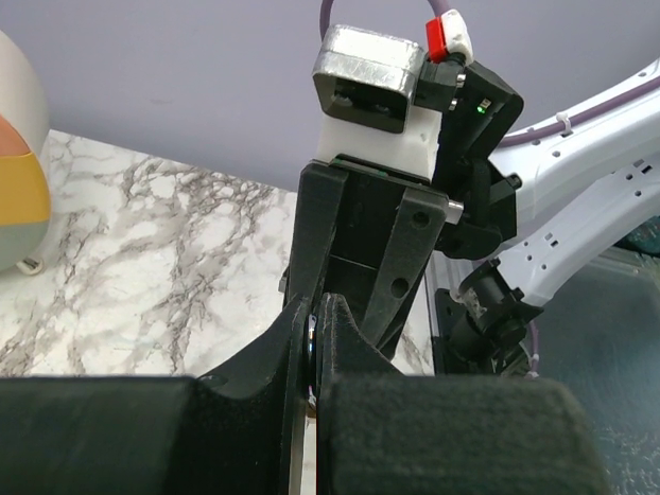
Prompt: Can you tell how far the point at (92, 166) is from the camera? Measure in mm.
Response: Roughly 645 mm from the viewpoint.

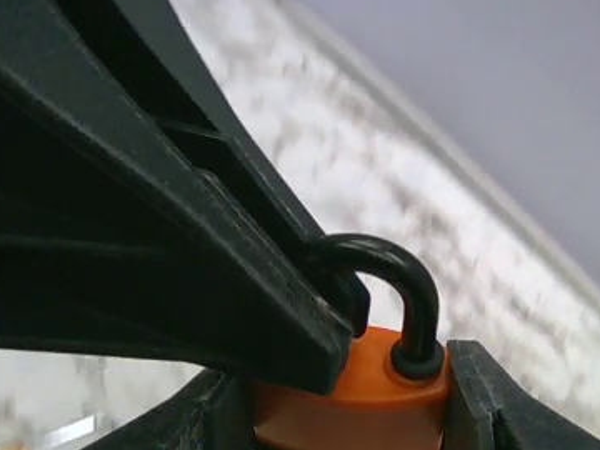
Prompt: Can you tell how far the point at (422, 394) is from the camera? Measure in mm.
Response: Roughly 126 mm from the viewpoint.

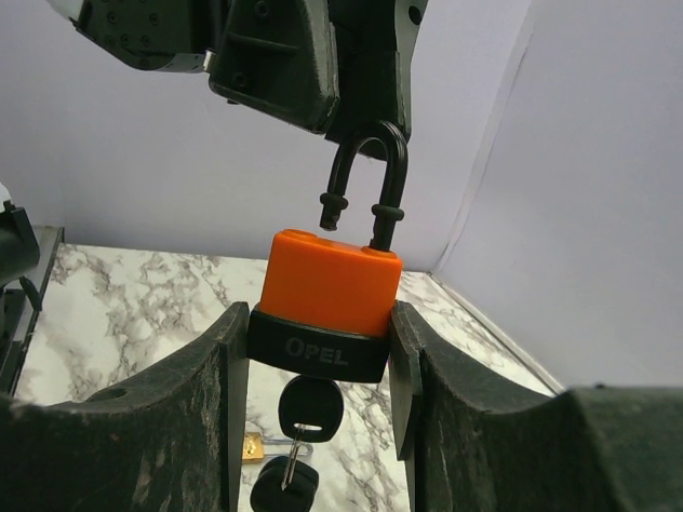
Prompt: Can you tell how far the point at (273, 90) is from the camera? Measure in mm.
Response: Roughly 161 mm from the viewpoint.

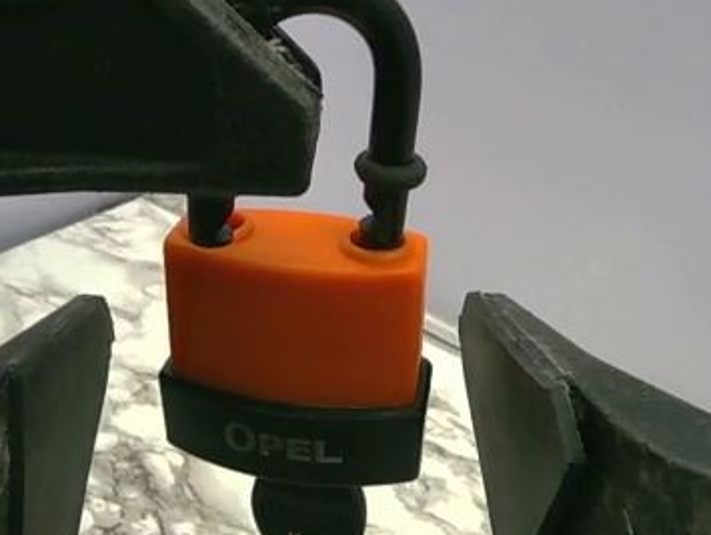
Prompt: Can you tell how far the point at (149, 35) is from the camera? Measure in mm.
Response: Roughly 89 mm from the viewpoint.

